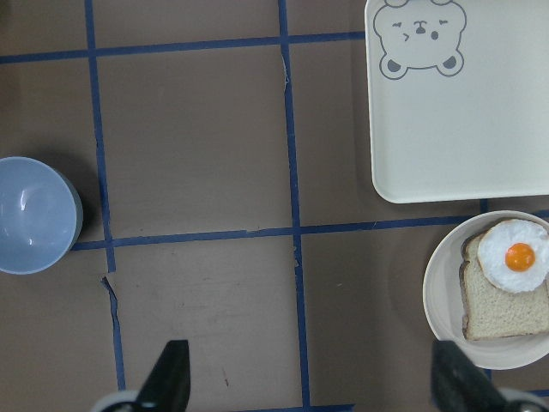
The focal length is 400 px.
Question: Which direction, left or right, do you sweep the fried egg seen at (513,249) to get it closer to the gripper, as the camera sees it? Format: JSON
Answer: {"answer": "left"}

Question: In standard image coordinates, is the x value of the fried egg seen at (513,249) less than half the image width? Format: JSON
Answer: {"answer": "no"}

